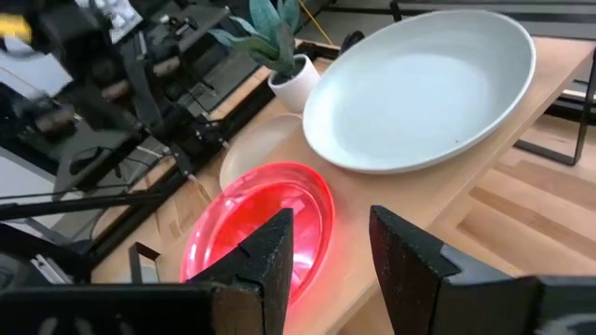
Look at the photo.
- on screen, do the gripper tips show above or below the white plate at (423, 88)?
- Below
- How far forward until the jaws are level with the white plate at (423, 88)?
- 20.7 cm
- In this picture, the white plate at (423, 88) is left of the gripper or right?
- Right
